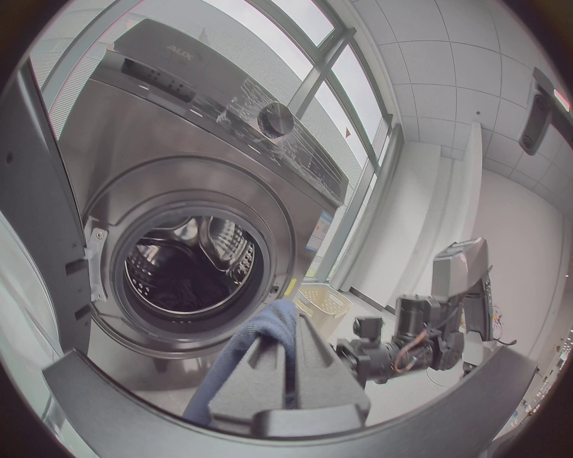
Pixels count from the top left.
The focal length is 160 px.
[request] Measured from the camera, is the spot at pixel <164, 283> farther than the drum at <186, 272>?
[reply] nope
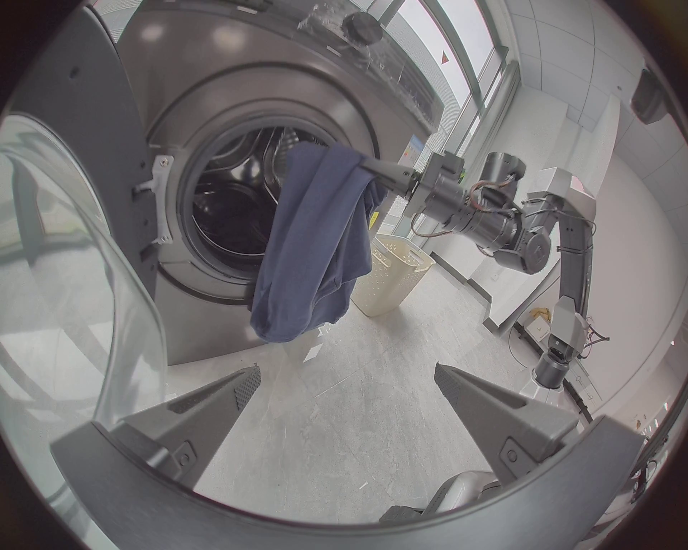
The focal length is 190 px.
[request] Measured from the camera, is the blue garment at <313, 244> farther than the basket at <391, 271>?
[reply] nope
